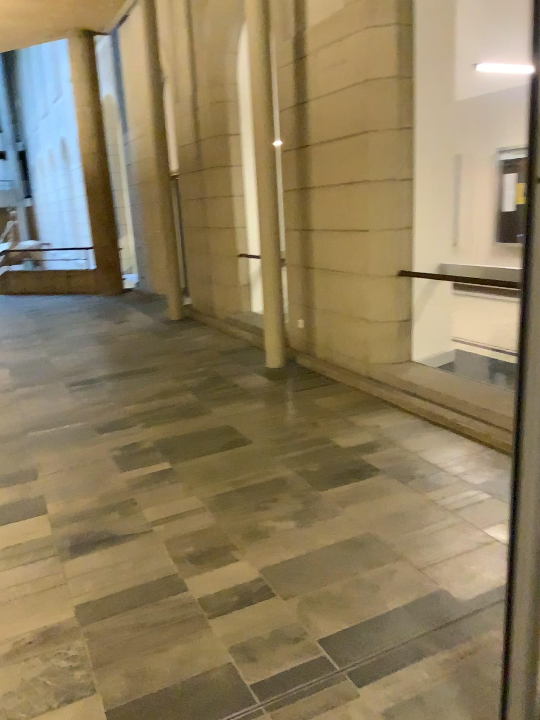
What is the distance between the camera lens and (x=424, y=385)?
466 cm

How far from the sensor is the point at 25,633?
2.28 m

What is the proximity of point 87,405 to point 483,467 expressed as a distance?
3.07 metres

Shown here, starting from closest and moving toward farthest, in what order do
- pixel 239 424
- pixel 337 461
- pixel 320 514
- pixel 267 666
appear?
1. pixel 267 666
2. pixel 320 514
3. pixel 337 461
4. pixel 239 424

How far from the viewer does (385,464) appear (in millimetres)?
3580

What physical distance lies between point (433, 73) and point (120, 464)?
3938mm

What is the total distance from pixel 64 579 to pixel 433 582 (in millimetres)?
1571

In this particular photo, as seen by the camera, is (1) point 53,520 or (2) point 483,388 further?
(2) point 483,388

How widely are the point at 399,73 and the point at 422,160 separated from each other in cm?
69

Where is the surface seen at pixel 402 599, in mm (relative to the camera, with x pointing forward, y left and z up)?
(2361, -527, -977)

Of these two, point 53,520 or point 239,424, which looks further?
point 239,424

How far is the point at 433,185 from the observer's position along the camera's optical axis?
5.00 meters

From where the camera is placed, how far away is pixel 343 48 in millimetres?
4828

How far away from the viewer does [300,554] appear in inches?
107

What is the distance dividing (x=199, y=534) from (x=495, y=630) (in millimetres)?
1382

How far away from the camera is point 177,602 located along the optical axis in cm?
242

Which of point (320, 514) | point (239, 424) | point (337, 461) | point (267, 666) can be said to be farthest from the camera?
point (239, 424)

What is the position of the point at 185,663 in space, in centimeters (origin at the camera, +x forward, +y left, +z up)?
(209, 29, -109)

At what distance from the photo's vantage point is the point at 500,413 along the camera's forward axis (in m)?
4.07

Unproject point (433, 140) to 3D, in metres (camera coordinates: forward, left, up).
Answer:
(4.97, -1.37, 1.76)

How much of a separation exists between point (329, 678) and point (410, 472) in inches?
64.4

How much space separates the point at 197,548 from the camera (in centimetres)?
280
